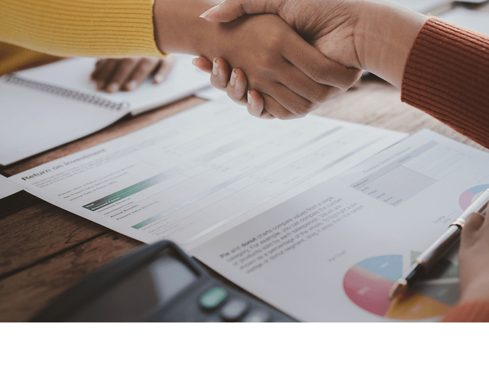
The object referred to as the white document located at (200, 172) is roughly 12in long.
